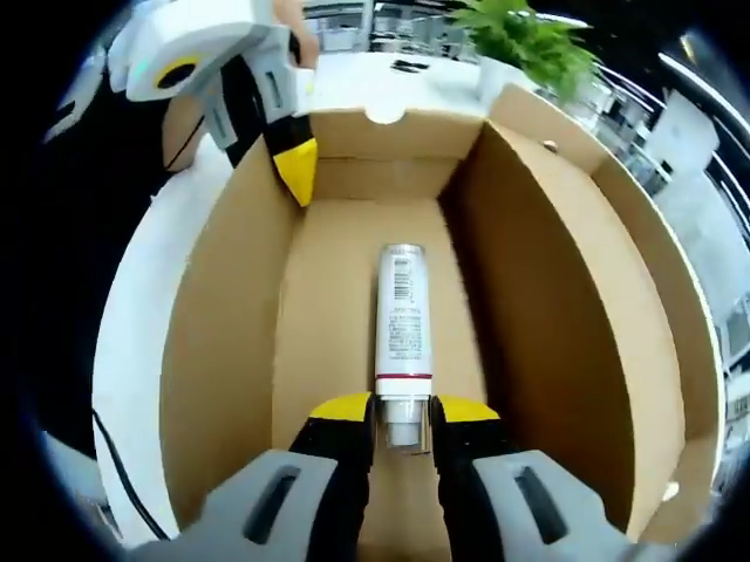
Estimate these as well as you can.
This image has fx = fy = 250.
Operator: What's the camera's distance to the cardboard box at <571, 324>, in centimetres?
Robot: 9.3 centimetres.
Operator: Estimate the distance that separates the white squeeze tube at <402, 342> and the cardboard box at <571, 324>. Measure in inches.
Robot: 3.3 inches.
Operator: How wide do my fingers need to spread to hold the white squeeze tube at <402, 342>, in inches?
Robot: 1.1 inches.
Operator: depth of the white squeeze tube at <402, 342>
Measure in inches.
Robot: 4.8 inches.
